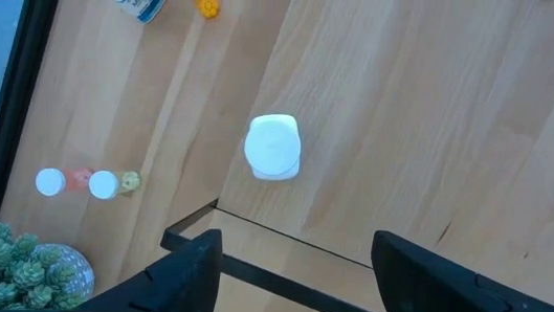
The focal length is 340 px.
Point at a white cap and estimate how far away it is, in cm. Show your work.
Pixel: (49, 179)
Edges: (36, 182), (65, 182)
Apparent size = 65 - 36 = 29 px
True size ≈ 2.9 cm
Distance from the camera = focal length × true size / apparent size = 340 × 2.9 / 29 = 34.0 cm
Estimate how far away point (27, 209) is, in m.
0.40
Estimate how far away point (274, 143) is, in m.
0.24
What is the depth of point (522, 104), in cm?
34.1
